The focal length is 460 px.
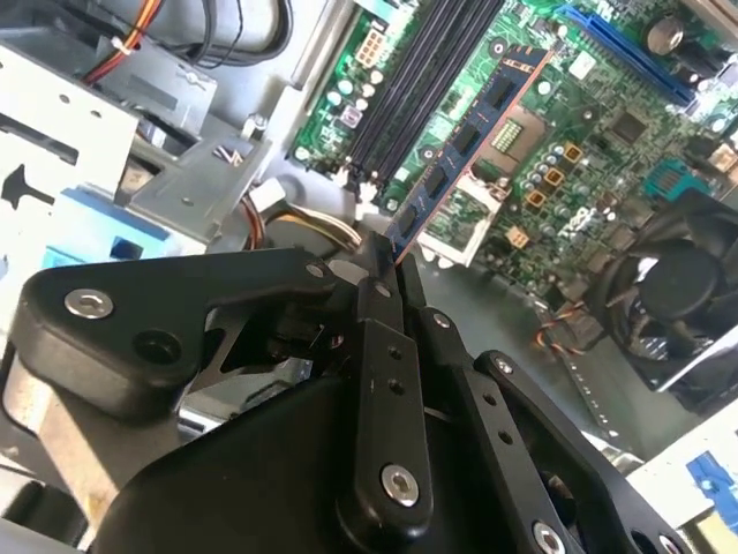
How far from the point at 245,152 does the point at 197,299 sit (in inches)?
8.47

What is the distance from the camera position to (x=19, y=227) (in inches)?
6.91

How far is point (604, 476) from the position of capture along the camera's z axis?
87mm

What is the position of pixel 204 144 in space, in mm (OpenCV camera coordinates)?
(-92, -74, 256)

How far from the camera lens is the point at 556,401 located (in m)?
0.258

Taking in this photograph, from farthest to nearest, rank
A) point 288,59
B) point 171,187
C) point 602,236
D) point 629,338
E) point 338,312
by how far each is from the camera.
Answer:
1. point 602,236
2. point 288,59
3. point 629,338
4. point 171,187
5. point 338,312

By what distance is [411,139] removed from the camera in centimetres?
29.8

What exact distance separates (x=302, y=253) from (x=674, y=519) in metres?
0.674

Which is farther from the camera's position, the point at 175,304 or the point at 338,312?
the point at 338,312

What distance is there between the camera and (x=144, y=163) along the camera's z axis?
0.689 feet

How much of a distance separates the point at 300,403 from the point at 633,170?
12.73 inches

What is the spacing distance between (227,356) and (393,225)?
3.10 inches

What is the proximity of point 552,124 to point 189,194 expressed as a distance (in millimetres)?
233

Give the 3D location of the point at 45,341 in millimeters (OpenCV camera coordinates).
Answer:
(-45, 9, 63)

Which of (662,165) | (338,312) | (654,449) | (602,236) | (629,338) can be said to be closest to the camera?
(338,312)

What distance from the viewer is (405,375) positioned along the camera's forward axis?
0.086 m

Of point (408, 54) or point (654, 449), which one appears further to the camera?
point (408, 54)

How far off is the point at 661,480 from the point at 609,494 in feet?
0.672

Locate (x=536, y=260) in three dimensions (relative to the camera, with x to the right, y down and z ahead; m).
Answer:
(0.130, -0.012, 0.351)

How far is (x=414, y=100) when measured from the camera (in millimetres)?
286

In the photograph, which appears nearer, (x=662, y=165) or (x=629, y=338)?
(x=629, y=338)

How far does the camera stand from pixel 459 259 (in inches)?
12.74

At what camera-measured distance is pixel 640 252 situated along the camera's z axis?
0.927ft
